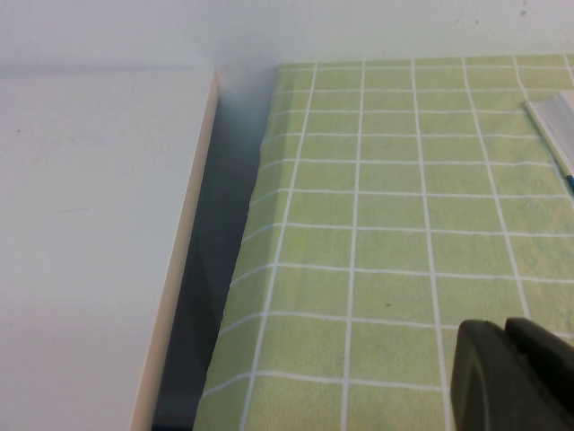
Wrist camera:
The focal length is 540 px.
[request] Find the distance between the green checked cloth located at (377, 225) and the camera. No need to be exact.
[reply] Approximately 0.36 metres.
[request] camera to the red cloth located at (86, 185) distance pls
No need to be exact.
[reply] Not visible.
